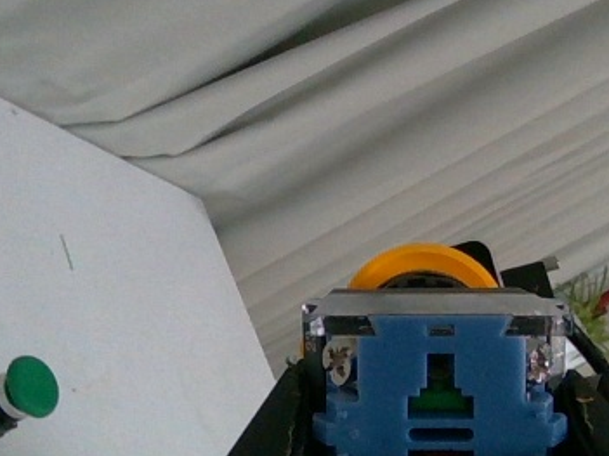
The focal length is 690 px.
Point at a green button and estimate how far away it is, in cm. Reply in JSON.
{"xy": [32, 382], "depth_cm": 39.5}
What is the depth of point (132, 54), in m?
0.645
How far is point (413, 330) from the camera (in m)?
0.083
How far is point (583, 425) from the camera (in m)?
0.083
